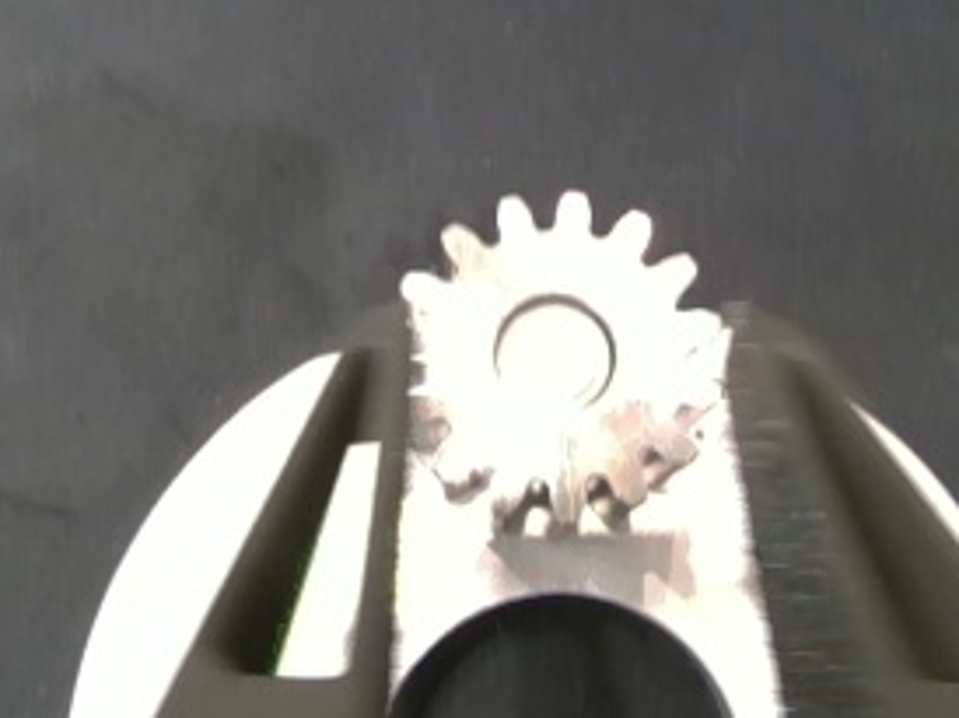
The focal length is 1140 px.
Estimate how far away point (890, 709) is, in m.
0.077
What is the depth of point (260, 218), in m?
0.186
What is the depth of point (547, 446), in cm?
12.3
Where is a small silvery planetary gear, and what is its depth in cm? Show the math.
Location: (568, 369)
Endpoints: (557, 204), (579, 526)
Span in pixels = sqrt((579 - 557)^2 + (526 - 204)^2) = 323 px
Real span: about 3.6 cm
Depth = focal length * real span / span in pixels = 1140 * 3.6 / 323 = 12.7 cm
